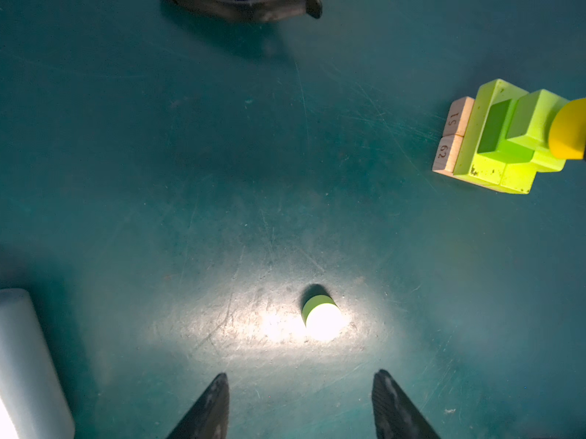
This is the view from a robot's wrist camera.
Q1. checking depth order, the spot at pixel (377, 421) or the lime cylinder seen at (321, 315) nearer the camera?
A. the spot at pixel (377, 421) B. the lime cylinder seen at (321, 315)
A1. A. the spot at pixel (377, 421)

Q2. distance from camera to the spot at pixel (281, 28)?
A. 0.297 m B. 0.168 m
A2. B. 0.168 m

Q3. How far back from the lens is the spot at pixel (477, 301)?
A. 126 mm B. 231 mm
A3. B. 231 mm

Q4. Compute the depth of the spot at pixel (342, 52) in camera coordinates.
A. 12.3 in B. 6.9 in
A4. B. 6.9 in

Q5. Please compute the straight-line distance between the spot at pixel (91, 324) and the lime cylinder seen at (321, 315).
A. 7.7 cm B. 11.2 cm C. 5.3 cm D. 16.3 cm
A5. D. 16.3 cm

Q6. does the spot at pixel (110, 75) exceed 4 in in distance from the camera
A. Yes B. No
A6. A. Yes

